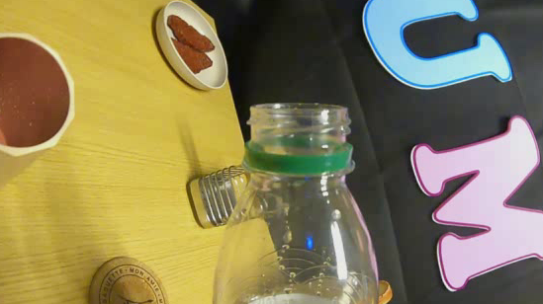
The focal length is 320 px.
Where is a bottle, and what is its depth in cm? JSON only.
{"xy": [295, 274], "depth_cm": 9.4}
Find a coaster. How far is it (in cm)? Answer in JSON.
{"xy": [128, 294], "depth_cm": 28.3}
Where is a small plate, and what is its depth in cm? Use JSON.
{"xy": [212, 77], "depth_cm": 60.2}
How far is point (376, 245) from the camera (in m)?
0.65
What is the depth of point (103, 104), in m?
0.33
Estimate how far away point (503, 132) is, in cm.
57.9
